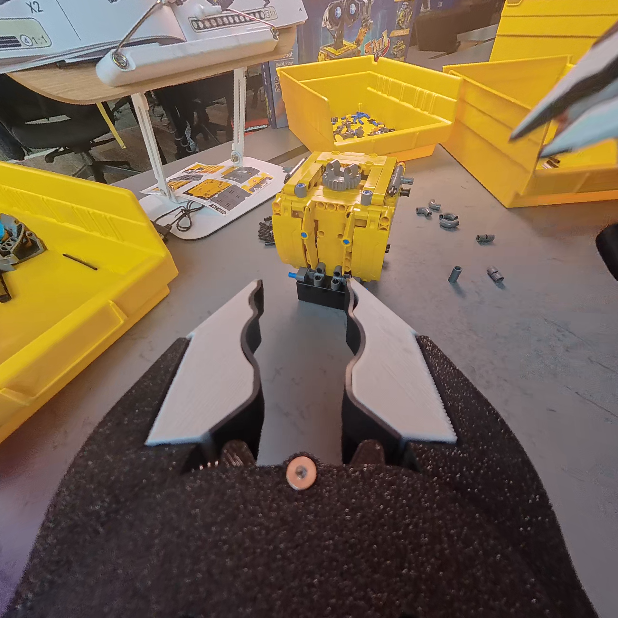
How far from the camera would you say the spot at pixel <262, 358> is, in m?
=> 0.218 meters
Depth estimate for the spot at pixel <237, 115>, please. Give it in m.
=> 0.385 meters
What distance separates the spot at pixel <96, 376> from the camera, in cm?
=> 21.5 centimeters
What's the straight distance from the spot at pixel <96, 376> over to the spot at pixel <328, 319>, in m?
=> 0.201 meters
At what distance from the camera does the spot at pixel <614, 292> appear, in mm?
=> 242 millimeters
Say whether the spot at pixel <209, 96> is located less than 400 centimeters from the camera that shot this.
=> yes
